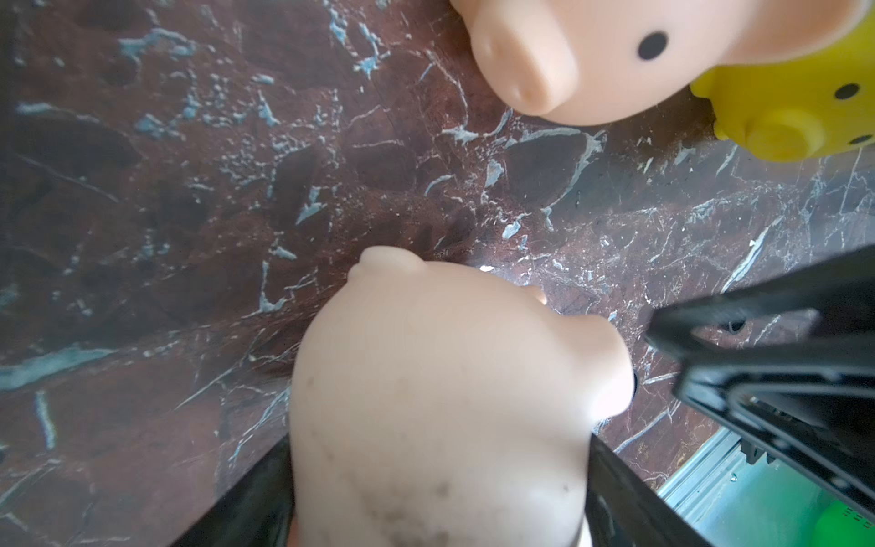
**If the bright yellow plastic pig were exchanged with the peach rounded plastic piggy bank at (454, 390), would the bright yellow plastic pig have to travel leftward in the camera's view?**
yes

**Would the claim 'the bright yellow plastic pig sits to the left of the peach rounded plastic piggy bank from the camera's view' be accurate?**
no

**If rows were numbered upward starting from the bottom edge, which of the bright yellow plastic pig or the peach rounded plastic piggy bank would be in a lower-numbered row?**
the peach rounded plastic piggy bank

